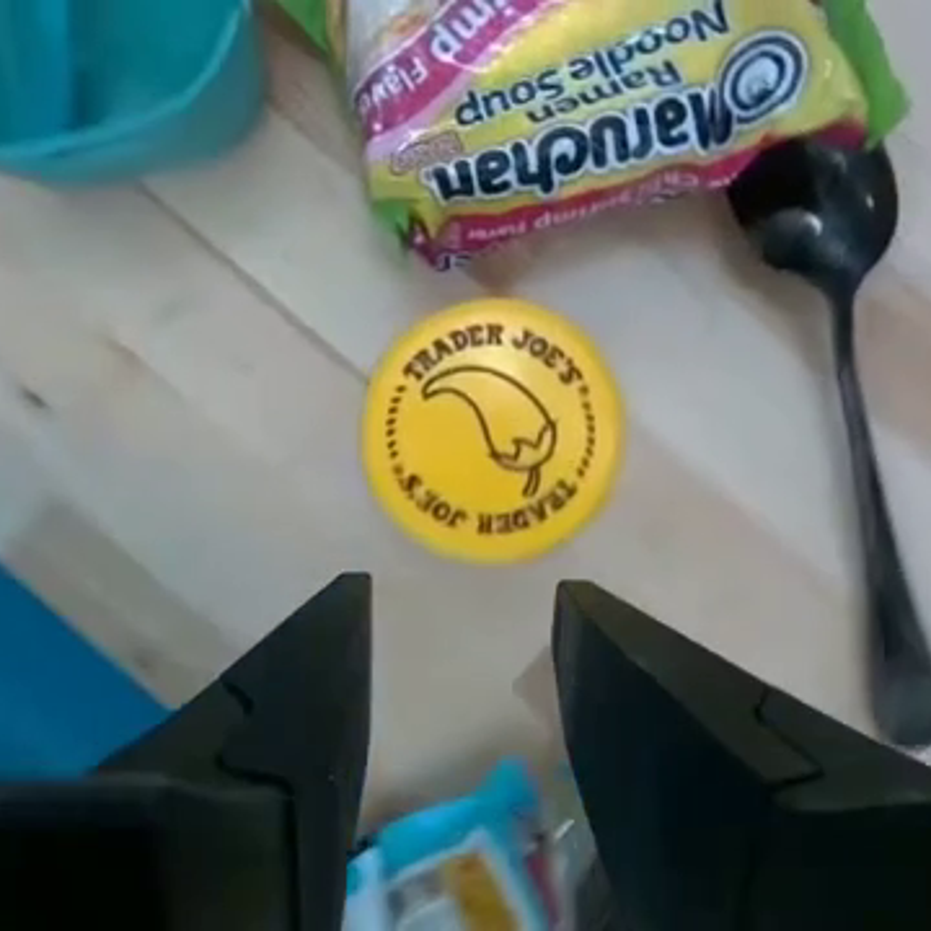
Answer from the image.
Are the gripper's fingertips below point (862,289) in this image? yes
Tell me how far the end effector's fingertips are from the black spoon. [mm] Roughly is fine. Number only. 181
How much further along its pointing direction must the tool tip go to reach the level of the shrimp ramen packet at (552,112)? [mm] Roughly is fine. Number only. 129
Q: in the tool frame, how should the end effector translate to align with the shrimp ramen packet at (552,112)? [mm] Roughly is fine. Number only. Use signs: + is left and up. -29, +66
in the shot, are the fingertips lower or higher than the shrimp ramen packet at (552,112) lower
